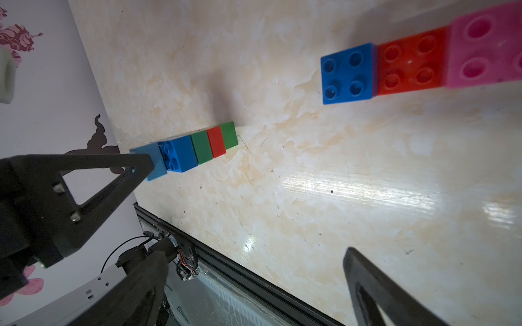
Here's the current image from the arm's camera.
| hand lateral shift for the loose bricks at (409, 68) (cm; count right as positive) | 9.8 |
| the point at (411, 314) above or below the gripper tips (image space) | below |
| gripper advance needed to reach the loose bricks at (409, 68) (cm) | 6.7 |
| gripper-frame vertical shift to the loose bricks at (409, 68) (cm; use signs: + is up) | 8.3 |
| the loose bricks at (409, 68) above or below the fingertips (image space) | above |
